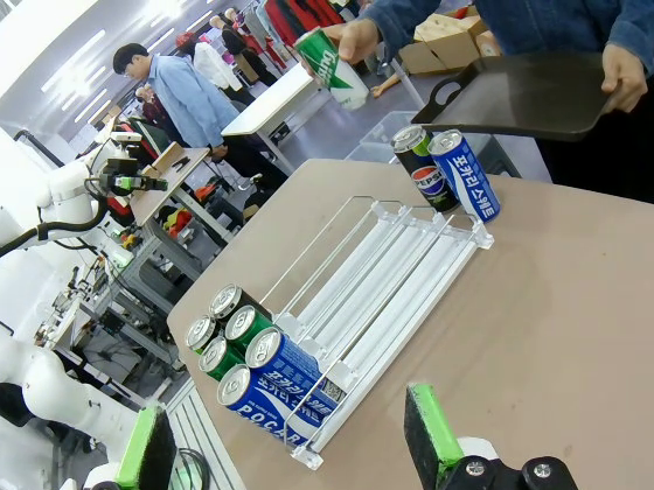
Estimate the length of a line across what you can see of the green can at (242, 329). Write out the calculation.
Real size ≈ 5.4 cm
Edges: (230, 343), (260, 312)
Size in the image = √((260 − 230)² + (343 − 312)²) = 43 px
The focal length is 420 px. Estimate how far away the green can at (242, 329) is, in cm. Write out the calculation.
Depth = focal length × real size ÷ size in the image = 420 × 5.4 ÷ 43 = 52.7 cm
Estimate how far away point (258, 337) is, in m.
0.478
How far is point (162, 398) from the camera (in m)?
2.704
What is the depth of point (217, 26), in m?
3.657
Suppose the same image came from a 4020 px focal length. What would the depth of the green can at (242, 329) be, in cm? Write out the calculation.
Depth = focal length × real size ÷ size in the image = 4020 × 5.4 ÷ 43 = 504.8 cm
